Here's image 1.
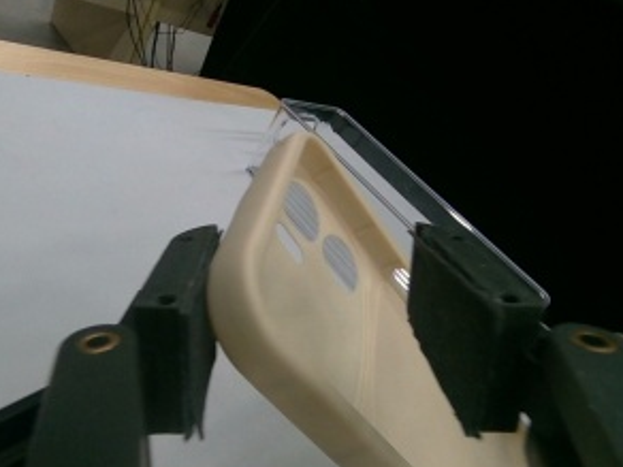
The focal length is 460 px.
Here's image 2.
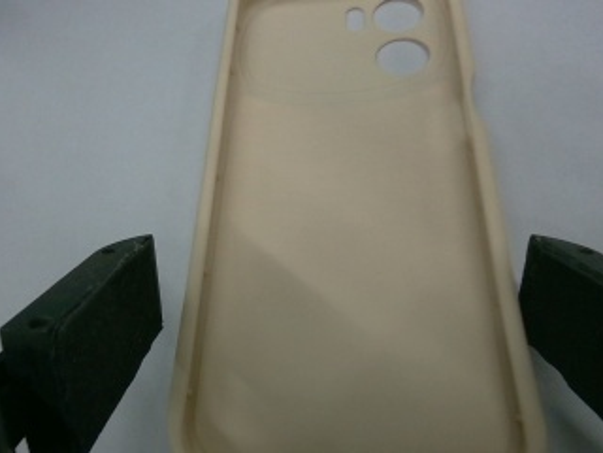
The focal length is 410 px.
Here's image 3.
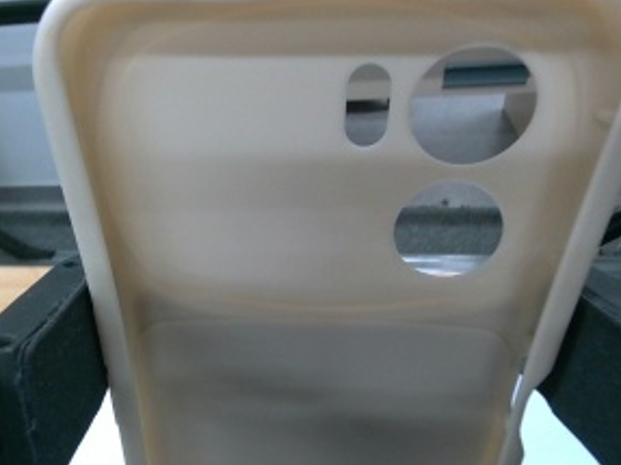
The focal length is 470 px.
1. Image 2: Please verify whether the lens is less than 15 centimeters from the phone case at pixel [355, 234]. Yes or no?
yes
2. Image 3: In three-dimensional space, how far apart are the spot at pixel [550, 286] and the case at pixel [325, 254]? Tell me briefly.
~3.5 centimeters
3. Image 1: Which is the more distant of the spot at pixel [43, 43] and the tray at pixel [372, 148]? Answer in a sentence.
The spot at pixel [43, 43] is farther.
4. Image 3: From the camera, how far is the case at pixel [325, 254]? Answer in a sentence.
The camera is 7.2 centimeters from the case at pixel [325, 254].
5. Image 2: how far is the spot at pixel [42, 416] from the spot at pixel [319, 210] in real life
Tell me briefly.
Roughly 6.9 centimeters.
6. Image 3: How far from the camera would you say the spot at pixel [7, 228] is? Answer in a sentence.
It's about 151.6 centimeters away.
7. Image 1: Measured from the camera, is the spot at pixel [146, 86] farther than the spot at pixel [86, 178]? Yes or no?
yes
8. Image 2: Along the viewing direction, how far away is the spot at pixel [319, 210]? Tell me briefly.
Looks like 10.3 centimeters.
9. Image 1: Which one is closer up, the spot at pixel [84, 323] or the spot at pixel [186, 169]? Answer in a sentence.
It's the spot at pixel [84, 323].
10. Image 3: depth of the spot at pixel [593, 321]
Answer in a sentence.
The depth is 7.4 centimeters.
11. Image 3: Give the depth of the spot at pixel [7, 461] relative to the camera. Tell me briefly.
Approximately 6.2 centimeters.
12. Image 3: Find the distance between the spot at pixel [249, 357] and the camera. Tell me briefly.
Depth: 7.9 centimeters.
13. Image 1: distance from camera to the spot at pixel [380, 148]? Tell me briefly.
43.5 centimeters, roughly.
